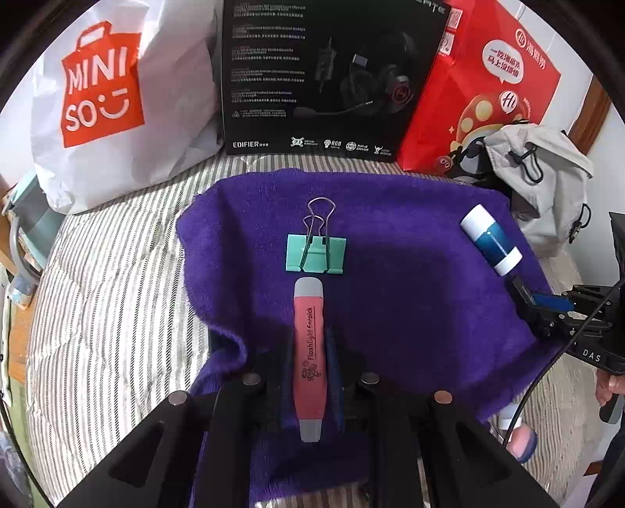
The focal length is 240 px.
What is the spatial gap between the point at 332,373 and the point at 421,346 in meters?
0.098

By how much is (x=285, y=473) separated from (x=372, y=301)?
0.131m

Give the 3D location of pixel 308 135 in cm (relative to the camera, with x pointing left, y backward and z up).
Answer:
(0.0, -23.4, 14.9)

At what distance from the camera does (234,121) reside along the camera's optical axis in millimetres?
206

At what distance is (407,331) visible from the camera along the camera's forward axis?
160 mm

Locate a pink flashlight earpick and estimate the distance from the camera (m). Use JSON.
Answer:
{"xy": [309, 352], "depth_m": 0.112}

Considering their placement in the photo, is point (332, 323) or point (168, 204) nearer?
point (332, 323)

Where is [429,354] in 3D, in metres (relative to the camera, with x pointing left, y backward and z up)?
(-0.088, -0.152, -0.061)

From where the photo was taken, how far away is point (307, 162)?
252mm

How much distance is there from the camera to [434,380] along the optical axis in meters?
0.142

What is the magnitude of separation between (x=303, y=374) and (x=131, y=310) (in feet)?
0.460

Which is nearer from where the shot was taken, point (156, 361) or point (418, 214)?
point (156, 361)

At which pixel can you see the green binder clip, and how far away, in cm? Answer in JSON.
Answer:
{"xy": [315, 253], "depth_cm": 16.7}

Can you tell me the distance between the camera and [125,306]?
14.6 centimetres

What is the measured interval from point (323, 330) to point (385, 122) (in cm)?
23.7

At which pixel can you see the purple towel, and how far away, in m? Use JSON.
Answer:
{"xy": [410, 281], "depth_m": 0.181}

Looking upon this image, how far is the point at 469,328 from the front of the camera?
166 mm

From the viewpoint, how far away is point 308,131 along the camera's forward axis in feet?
0.755

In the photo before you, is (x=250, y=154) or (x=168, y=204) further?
(x=250, y=154)

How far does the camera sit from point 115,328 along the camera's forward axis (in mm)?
136
